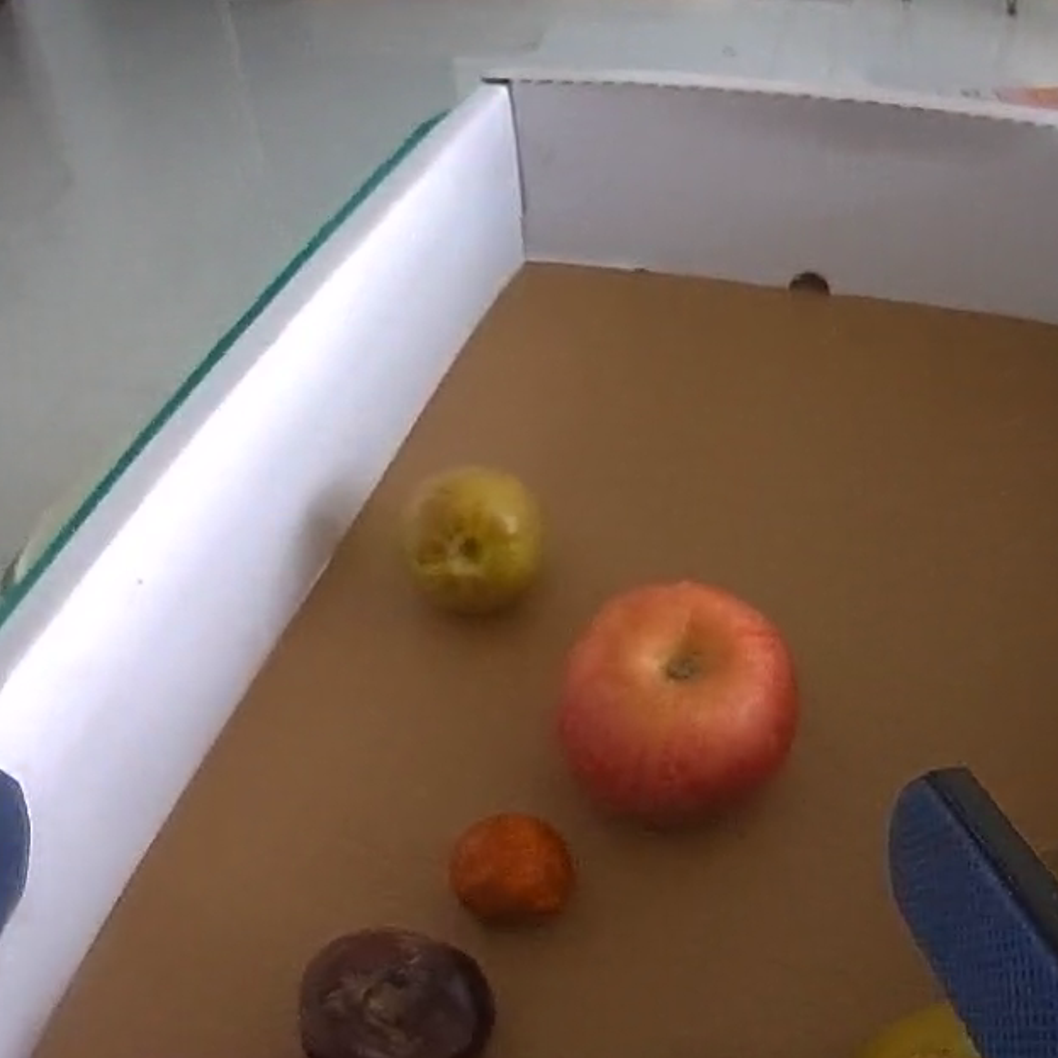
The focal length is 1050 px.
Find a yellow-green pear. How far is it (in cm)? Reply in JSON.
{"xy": [471, 539], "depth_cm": 32.6}
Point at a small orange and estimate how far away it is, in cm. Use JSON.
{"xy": [513, 865], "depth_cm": 25.7}
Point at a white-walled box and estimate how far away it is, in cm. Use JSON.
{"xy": [824, 148], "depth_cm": 41.7}
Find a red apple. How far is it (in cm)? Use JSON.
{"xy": [680, 720], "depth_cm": 25.6}
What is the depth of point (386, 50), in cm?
236.1
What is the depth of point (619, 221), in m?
0.48
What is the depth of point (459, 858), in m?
0.27
